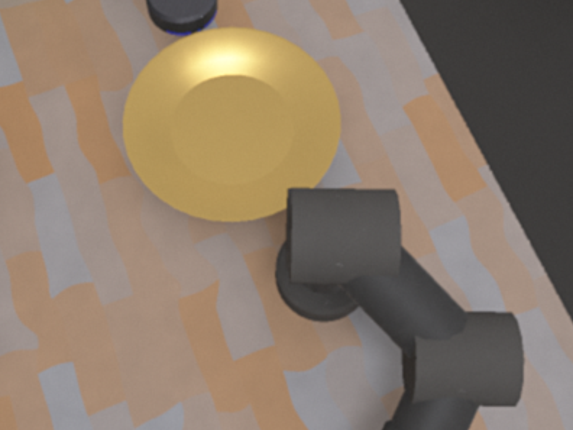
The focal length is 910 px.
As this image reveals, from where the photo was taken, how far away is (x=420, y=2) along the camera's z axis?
2.07 metres

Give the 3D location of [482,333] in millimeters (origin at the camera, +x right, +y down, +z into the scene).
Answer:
(151, 91, 713)

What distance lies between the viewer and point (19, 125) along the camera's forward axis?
1.02 meters

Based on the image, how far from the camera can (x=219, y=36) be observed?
3.445 ft

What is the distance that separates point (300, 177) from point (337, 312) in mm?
160

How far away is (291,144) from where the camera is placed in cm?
102.1

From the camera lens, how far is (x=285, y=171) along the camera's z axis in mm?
1004

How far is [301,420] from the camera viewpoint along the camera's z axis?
2.999ft

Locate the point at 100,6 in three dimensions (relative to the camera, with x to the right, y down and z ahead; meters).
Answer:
(-0.225, -0.252, 1.086)

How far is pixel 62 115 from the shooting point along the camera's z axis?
3.382 ft

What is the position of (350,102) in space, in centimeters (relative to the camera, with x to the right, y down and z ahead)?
(7.4, -13.0, 104.7)

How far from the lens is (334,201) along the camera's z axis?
0.70m

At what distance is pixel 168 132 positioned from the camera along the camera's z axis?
102.1 centimetres
